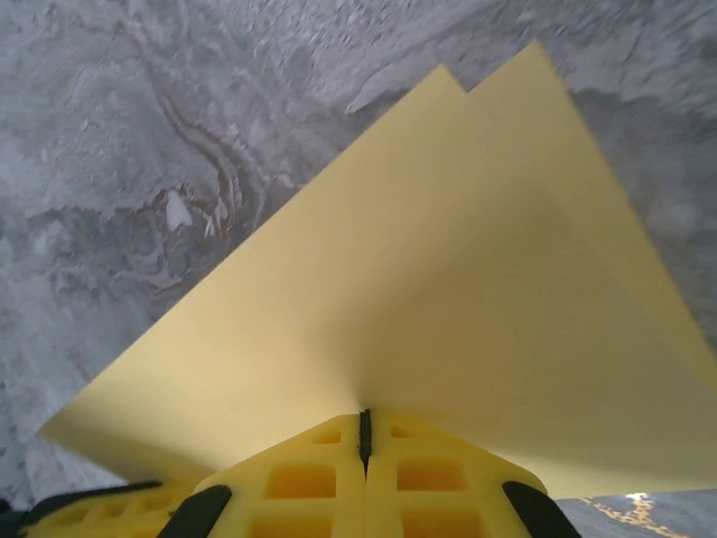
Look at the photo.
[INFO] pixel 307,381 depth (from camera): 10.8 centimetres
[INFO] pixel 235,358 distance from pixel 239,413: 1.7 centimetres
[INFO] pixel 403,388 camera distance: 9.8 centimetres
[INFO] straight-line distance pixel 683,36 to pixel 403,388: 8.5 centimetres
